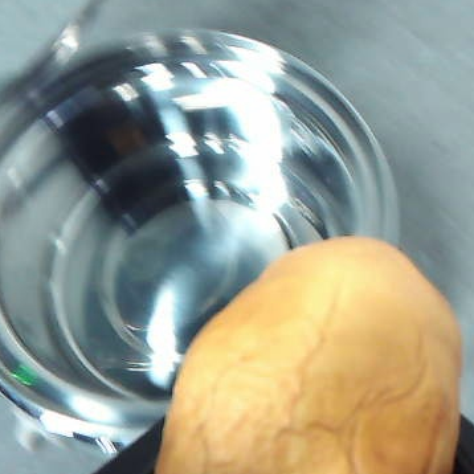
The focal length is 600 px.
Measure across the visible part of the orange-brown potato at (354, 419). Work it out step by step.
Real span ≈ 4.4 cm
Endpoints: (168, 417), (456, 421)
Span in pixels = √((456 − 168)² + (421 − 417)²) = 288 px
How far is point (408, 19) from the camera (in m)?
0.53
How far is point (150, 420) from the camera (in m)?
0.29
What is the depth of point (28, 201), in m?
0.36
